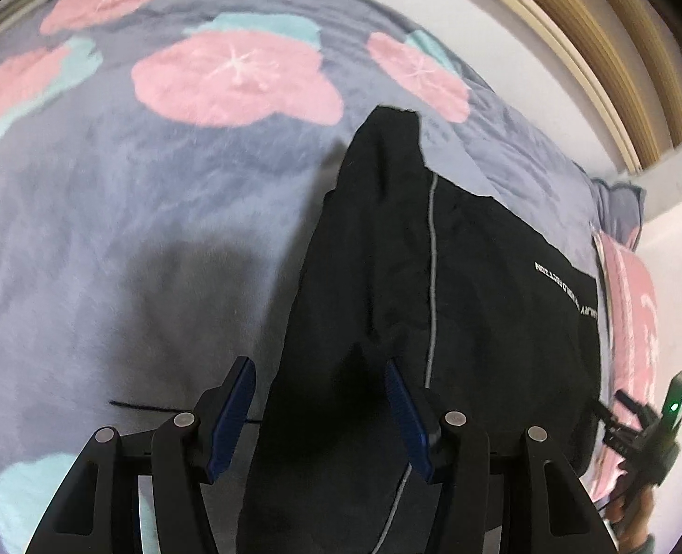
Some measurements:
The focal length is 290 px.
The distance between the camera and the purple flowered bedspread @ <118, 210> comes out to 15.2 centimetres.
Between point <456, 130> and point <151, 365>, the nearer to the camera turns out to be point <151, 365>.
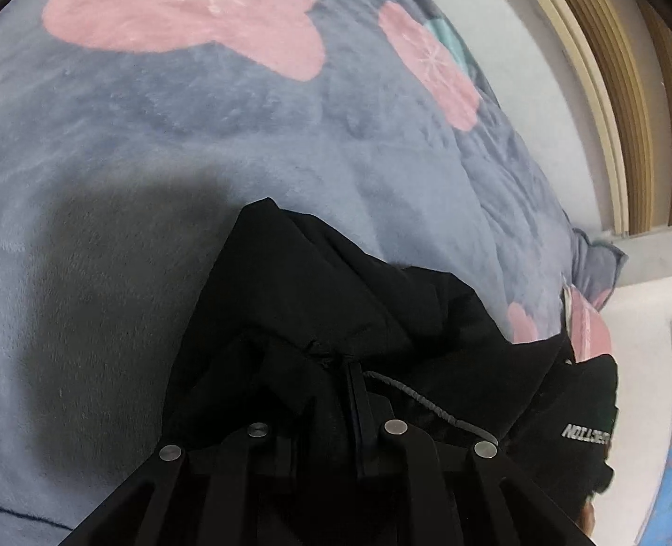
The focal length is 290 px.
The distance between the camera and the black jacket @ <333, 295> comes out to 12.6 centimetres.
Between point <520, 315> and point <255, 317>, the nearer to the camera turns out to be point <255, 317>.
